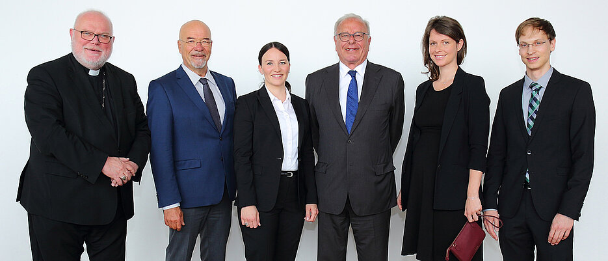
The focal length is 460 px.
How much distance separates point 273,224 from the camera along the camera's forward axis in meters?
2.68

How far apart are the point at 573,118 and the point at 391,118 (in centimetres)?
101

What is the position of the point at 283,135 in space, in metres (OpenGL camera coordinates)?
(-0.12, -0.03, -2.74)

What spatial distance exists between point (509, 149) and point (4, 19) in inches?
155

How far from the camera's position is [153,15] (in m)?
3.91

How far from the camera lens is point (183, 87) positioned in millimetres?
2754

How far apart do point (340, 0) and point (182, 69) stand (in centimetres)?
168

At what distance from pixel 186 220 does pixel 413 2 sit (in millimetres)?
2551

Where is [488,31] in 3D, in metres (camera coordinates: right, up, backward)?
(1.54, 0.82, -3.84)

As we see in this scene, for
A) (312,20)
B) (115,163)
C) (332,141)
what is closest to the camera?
(115,163)

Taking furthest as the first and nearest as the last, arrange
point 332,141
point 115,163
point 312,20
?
point 312,20
point 332,141
point 115,163

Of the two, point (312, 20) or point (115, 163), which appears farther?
point (312, 20)

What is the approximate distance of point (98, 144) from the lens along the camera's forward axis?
2.41 meters

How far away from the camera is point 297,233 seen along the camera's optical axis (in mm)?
2787

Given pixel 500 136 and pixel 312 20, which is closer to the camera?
pixel 500 136

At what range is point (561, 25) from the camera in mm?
3791

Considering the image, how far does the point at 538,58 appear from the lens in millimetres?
2488

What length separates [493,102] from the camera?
12.7ft

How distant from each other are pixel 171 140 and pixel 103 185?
0.44 m

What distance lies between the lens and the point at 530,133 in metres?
2.48

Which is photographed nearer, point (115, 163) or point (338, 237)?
point (115, 163)

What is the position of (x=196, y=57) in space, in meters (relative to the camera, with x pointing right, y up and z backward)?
(-0.66, 0.44, -2.81)

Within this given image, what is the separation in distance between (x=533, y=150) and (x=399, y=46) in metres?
1.70
